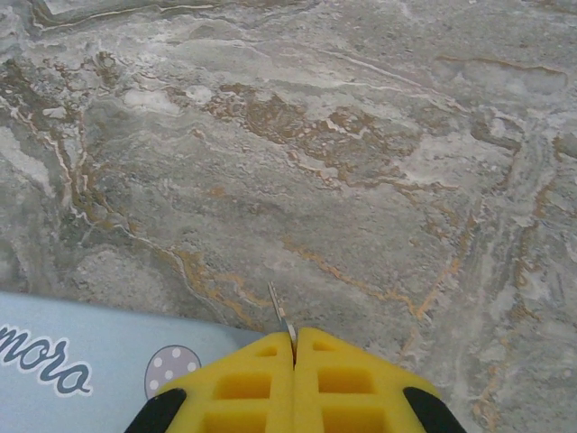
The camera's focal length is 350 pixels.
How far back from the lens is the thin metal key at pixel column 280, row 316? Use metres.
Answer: 0.162 m from the camera.
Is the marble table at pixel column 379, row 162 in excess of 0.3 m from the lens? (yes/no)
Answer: no
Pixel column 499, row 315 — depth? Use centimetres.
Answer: Its depth is about 15.6 cm.
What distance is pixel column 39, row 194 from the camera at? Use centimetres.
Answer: That's 20.2 cm.
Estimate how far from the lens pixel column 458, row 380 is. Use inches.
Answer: I'd estimate 5.9 in.
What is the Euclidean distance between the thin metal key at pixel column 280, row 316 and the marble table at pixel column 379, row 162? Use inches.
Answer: I get 3.6 in.
